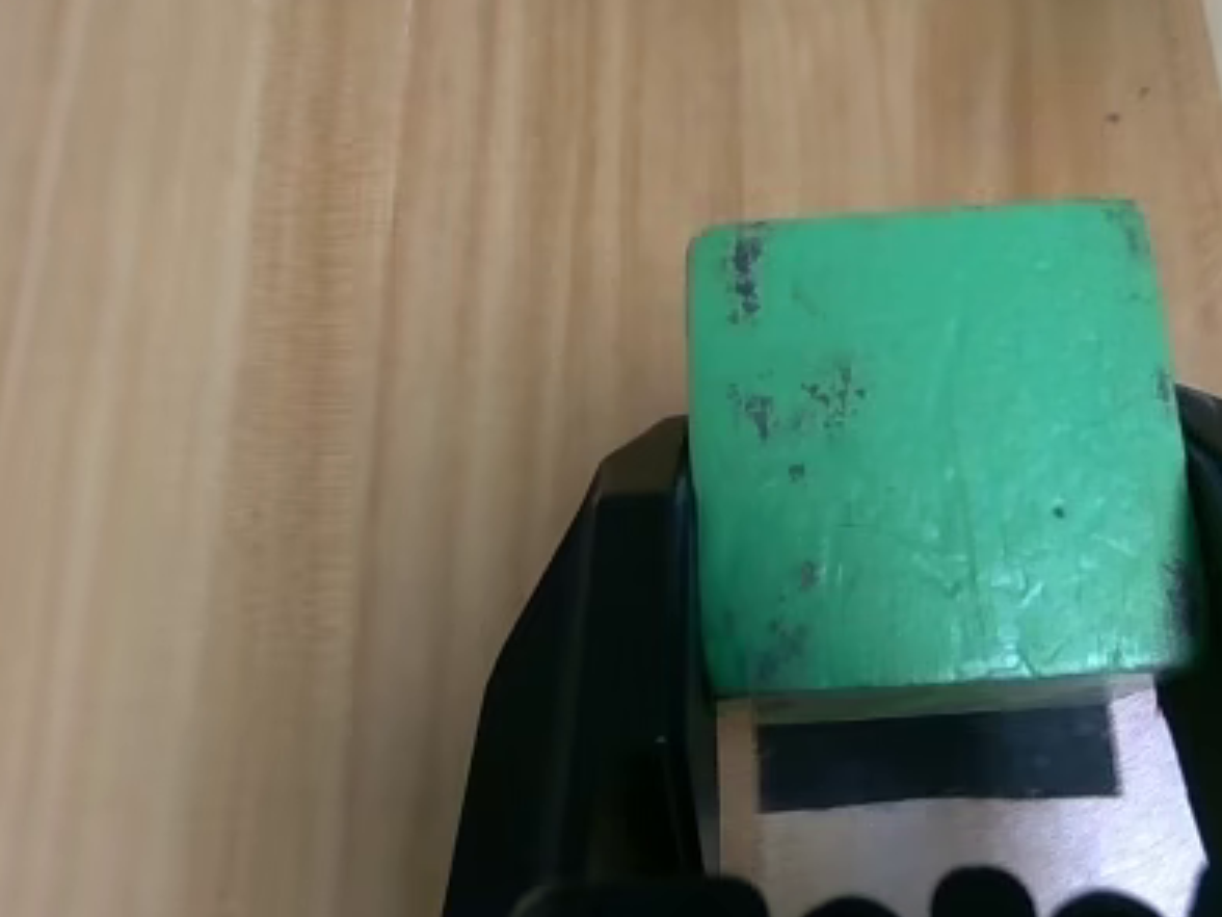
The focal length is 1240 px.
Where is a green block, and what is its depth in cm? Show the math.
Location: (933, 425)
Opposite edges: (695, 477), (1180, 444)
Span in the image = sqrt((1180 - 695)^2 + (477 - 444)^2) = 486 px
True span: about 4.1 cm
Distance = focal length * true span / span in the image = 1240 * 4.1 / 486 = 10.5 cm
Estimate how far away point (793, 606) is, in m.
0.103
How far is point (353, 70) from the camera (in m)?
0.219
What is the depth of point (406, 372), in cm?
19.8
